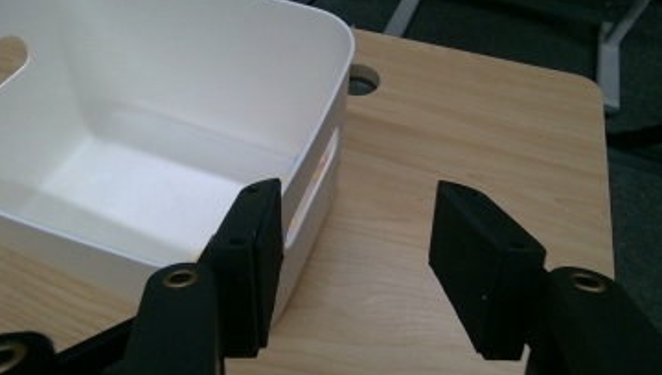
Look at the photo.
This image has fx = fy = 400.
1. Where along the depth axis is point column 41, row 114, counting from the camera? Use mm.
330 millimeters
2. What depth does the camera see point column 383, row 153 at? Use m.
0.374 meters
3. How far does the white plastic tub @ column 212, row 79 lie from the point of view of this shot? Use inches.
13.3 inches
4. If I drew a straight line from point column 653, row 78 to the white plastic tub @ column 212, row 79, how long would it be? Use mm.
1761 millimeters
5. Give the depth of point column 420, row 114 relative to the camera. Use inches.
15.9 inches
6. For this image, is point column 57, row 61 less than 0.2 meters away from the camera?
no
